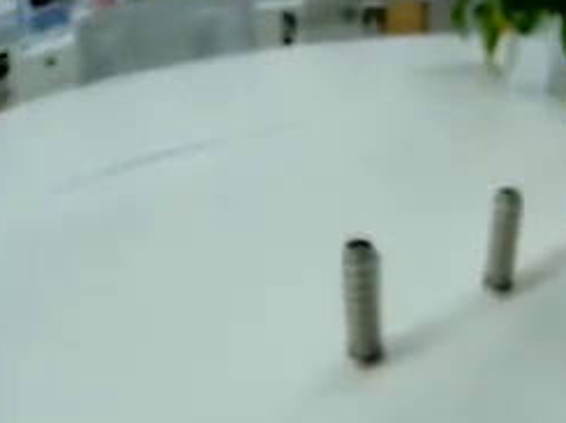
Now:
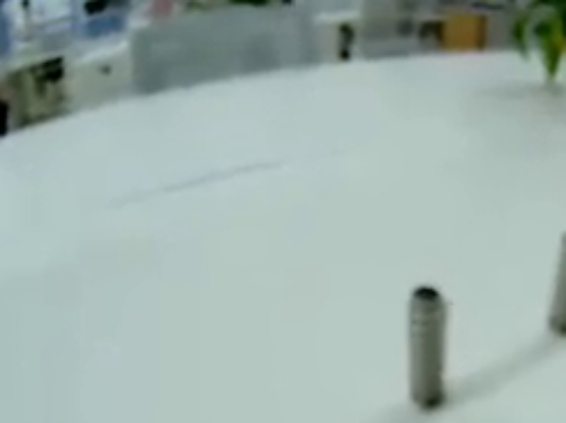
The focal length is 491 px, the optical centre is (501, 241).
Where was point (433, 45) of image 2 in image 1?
[375, 30]
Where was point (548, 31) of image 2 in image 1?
[488, 11]
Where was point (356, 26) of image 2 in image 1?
[299, 13]
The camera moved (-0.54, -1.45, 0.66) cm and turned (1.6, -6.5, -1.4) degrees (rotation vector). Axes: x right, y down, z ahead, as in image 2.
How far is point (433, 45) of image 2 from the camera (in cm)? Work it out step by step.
Same point in image 1: (375, 30)
Lens distortion: too large to triangulate
Depth ≈ 369.2 cm
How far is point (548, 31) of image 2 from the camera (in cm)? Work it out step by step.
Same point in image 1: (488, 11)
Lens distortion: too large to triangulate
Depth ≈ 72.1 cm
